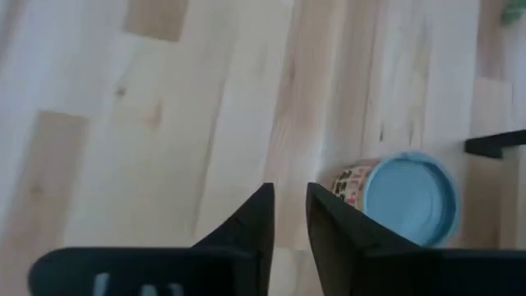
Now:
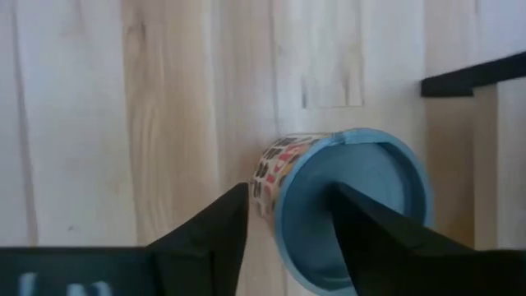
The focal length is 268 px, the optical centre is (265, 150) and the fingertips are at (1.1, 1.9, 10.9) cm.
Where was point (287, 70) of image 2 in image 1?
[373, 115]
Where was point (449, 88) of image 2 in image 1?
[486, 149]
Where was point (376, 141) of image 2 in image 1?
[428, 162]
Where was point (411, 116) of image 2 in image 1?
[456, 163]
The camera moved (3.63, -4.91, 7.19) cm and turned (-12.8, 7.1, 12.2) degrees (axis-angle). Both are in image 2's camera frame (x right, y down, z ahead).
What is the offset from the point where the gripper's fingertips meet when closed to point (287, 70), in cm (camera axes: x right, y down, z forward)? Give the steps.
Match in image 1: (373, 115)
Lens distortion: small
Corrected for the turn = (373, 115) rotated by (12.8, -7.1, -12.2) degrees = (325, 35)
Disparity in x = 325 - 287 = 38 px
Pixels from centre = 325 - 265 = 60 px
Depth = (focal length · move right - pixels from centre · move ahead) / disparity = (268 · 3.63 - 60 · 7.19) / 38 = (972.84 - 431.4) / 38 = 541.44 / 38 = 14.2 cm
Right of the camera = (x - centre x) · depth / focal length = (287 - 265) · 14.2 / 268 = 1.2 cm
Down from the camera = (y - centre y) · depth / focal length = (70 - 150) · 14.2 / 268 = -4.2 cm
Offset = (right, down, depth) - fingertips = (1.2, -4.2, 14.2) - (1.1, 1.9, 10.9) = (0.1, -6.1, 3.3) cm
Between the fingers? no
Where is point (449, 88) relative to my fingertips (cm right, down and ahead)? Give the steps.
Match in image 1: (486, 149)
Lens distortion: small
Corrected for the turn = (486, 149) rotated by (12.8, -7.1, -12.2) degrees = (432, 49)
Disparity in y = 49 - 88 = -39 px
Pixels from centre = 49 - 150 = -101 px
Depth = (focal length · move down - pixels from centre · move ahead) / disparity = (268 · (-4.91) - (-101) · 7.19) / (-39) = (-1315.88 - (-726.19)) / (-39) = -589.69 / (-39) = 15.1 cm
Right of the camera ≈ 10.5 cm
Down from the camera ≈ -3.6 cm
Offset = (right, down, depth) - fingertips = (10.5, -3.6, 15.1) - (1.1, 1.9, 10.9) = (9.4, -5.5, 4.2) cm
Between the fingers? no
